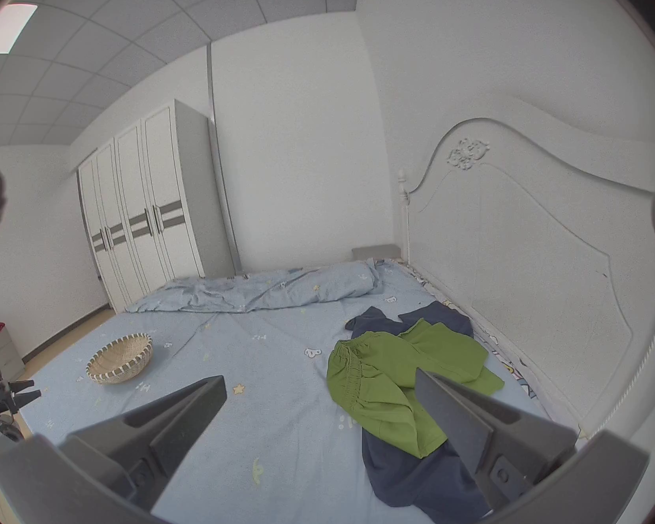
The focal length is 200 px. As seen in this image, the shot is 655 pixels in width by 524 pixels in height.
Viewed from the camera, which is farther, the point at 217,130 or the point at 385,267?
the point at 217,130

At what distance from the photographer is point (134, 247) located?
1424mm

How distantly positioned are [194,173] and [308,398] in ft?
5.877

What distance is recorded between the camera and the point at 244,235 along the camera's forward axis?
1914mm

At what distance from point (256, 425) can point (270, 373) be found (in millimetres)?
168

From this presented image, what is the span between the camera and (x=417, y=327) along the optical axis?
0.606 meters

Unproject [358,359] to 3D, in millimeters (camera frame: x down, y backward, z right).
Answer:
(218, -428, 73)

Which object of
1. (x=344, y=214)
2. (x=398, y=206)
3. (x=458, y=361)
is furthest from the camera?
(x=344, y=214)

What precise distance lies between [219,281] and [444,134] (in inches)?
58.72

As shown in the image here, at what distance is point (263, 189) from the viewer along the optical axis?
70.76 inches

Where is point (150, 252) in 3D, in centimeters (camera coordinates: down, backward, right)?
(-10.7, -143.4, -155.6)

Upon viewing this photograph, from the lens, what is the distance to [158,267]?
1471mm

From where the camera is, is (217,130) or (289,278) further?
(217,130)

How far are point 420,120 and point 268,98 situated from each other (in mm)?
1472

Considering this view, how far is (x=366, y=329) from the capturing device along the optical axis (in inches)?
24.63

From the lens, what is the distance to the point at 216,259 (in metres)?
1.668

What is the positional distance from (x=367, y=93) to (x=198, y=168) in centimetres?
160.8

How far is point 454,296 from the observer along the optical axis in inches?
29.35

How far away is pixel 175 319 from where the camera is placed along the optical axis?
85.9 cm

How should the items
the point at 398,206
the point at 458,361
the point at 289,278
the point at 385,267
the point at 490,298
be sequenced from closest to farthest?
1. the point at 458,361
2. the point at 490,298
3. the point at 289,278
4. the point at 385,267
5. the point at 398,206

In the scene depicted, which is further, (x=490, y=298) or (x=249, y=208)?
(x=249, y=208)

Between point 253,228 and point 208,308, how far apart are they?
111.9cm

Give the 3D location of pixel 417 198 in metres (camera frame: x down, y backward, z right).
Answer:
(-0.337, -1.023, 0.475)
